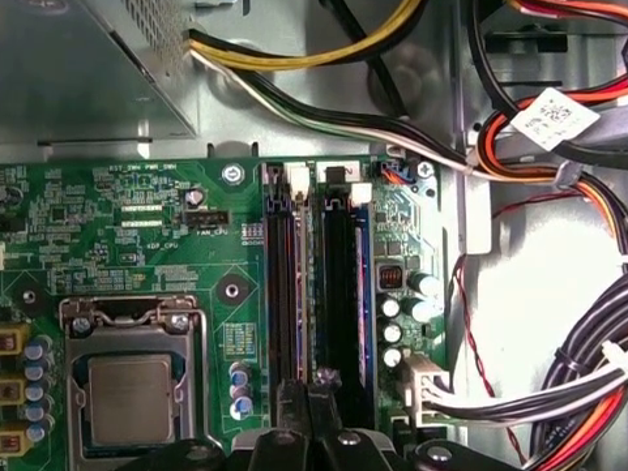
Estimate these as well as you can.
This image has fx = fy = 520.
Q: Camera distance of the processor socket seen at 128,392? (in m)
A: 0.186 meters
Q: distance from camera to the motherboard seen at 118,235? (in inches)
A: 7.6 inches
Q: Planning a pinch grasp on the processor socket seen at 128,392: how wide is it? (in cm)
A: 3.1 centimeters
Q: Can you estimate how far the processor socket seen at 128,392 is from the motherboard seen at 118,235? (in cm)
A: 5.7 centimeters
